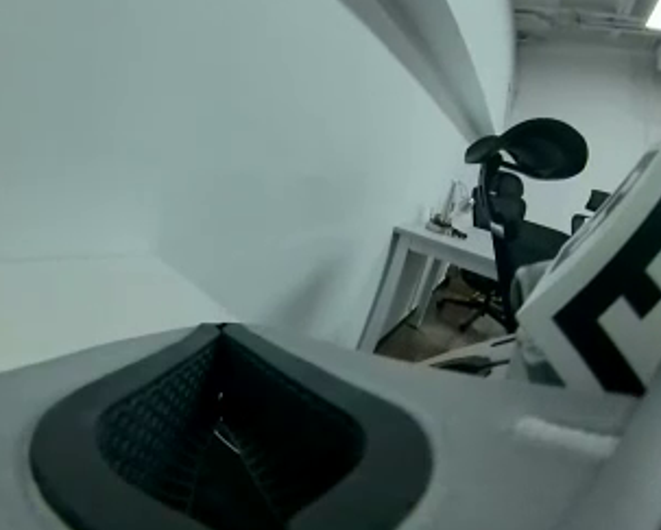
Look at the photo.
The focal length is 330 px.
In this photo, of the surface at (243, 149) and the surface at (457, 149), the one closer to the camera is the surface at (243, 149).
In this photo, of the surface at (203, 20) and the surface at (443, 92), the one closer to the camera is the surface at (203, 20).
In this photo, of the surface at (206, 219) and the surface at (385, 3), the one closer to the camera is the surface at (206, 219).
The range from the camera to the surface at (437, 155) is 1.419 m.
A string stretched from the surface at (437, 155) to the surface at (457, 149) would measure 0.405 m.
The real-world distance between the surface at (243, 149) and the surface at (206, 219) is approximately 0.121 m.
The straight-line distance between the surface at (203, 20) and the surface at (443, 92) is 1.218 m.
